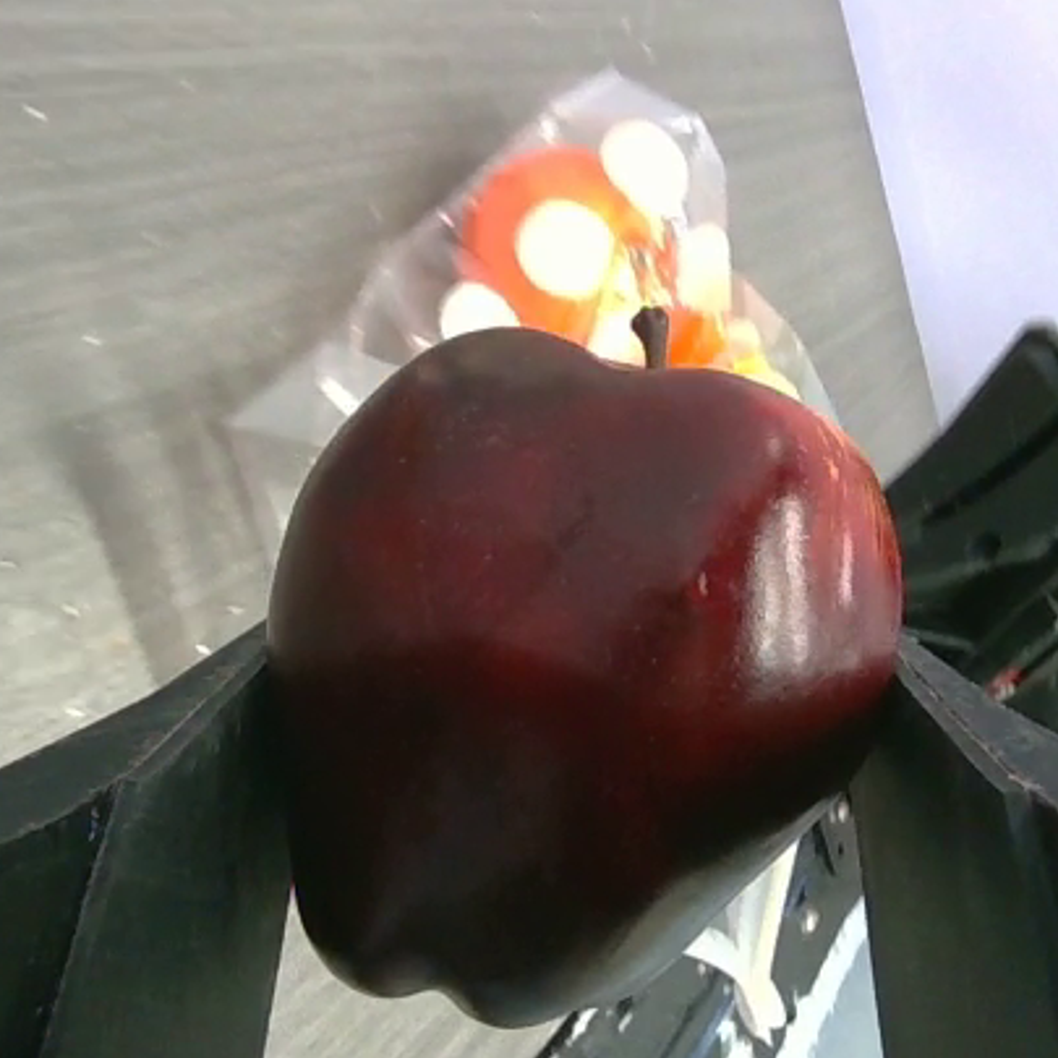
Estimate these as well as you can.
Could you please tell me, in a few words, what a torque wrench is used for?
Tightening bolts to a set torque

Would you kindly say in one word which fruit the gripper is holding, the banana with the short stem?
Apple

Calculate the distance from the bag at (565,236) to the dark maroon apple at (589,680). Use a full sentence.
The dark maroon apple at (589,680) lies at a distance from the bag at (565,236) of about 0.228 metres.

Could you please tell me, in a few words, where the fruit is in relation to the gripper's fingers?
Between the two fingers

Estimate the distance from the camera to the bag at (565,236). Use a full sentence.
The distance between the lens and the bag at (565,236) is 0.302 metres.

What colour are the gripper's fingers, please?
The gripper's fingers are black.

Does a 0.1 metres opening suffice to grasp the dark maroon apple at (589,680) across its width?
Yep.

